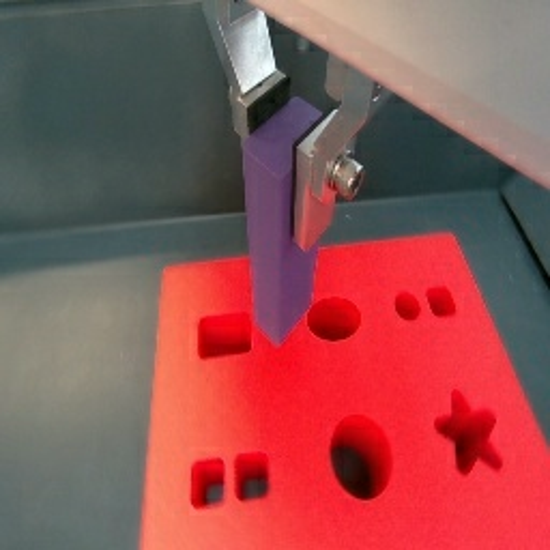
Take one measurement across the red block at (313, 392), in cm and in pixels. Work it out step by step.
True span: about 22.8 cm
Opposite edges: (153, 392), (520, 392)
Apparent span = 520 - 153 = 367 px
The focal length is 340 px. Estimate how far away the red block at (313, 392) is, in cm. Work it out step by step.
Distance from the camera = focal length * true span / apparent span = 340 * 22.8 / 367 = 21.1 cm
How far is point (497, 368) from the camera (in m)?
0.213
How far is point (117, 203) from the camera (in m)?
0.328
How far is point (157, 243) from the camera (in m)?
0.329
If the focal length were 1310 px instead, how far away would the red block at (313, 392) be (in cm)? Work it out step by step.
Distance from the camera = focal length * true span / apparent span = 1310 * 22.8 / 367 = 81.4 cm
